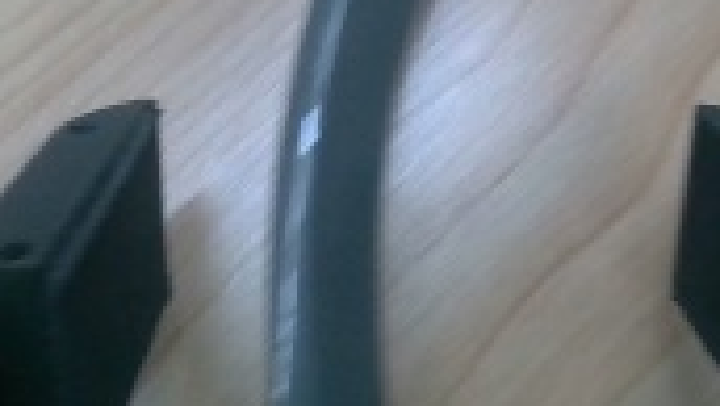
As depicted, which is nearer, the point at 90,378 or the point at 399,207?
the point at 90,378

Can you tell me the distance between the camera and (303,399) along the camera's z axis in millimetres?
98

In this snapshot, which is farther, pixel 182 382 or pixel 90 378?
pixel 182 382

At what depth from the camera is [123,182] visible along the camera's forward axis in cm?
8.2

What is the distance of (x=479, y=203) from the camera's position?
0.121 metres

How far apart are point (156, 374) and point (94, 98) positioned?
3.8 centimetres

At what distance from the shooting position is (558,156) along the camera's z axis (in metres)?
0.123

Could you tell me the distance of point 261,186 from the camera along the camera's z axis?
121mm

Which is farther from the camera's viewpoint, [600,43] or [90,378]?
[600,43]

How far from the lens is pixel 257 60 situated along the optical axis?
12.5cm

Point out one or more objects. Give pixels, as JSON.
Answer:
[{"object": "grey ring", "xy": [345, 257]}]

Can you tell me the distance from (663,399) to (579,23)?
0.170 ft

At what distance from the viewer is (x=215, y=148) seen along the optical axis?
12.2cm

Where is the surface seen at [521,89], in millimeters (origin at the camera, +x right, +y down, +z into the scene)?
(22, -16, 125)

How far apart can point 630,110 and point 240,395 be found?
6.4cm

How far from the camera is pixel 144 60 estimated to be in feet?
0.410

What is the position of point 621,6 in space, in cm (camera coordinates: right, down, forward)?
(3.7, -2.8, 12.9)

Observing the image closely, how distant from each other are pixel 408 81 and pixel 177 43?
0.107 ft
